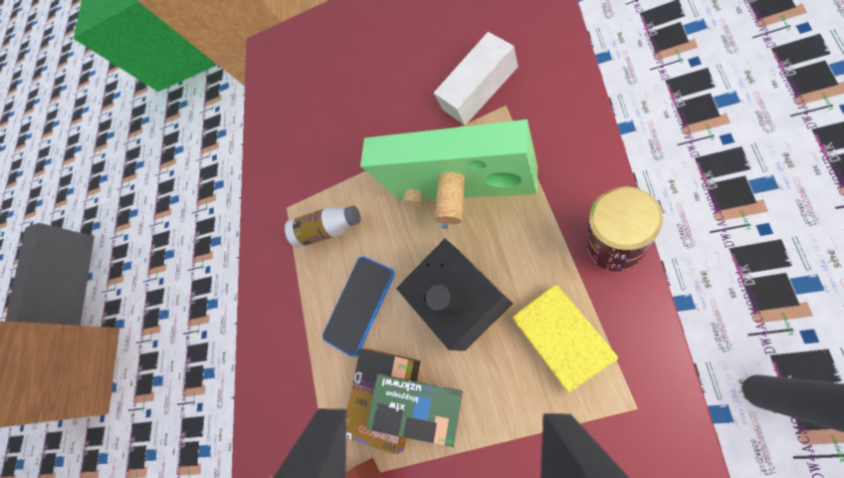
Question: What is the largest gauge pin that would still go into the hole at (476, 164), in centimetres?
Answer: 2.4

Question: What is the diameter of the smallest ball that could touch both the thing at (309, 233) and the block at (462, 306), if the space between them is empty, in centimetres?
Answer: 14.8

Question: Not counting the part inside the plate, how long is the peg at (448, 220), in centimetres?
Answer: 6.0

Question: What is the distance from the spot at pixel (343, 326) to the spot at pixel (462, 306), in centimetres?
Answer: 22.1

